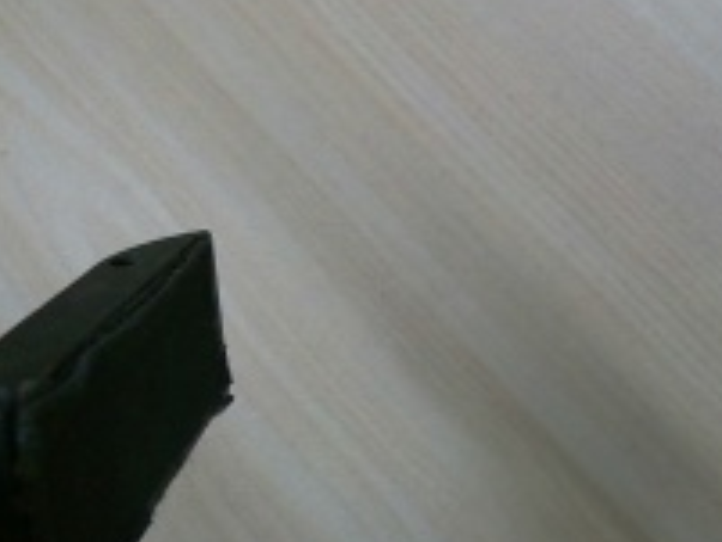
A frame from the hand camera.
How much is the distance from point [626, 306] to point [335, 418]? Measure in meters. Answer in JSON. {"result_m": 0.068}
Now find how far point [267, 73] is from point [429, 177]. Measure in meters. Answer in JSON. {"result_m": 0.046}
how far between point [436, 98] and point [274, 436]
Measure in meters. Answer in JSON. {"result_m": 0.084}
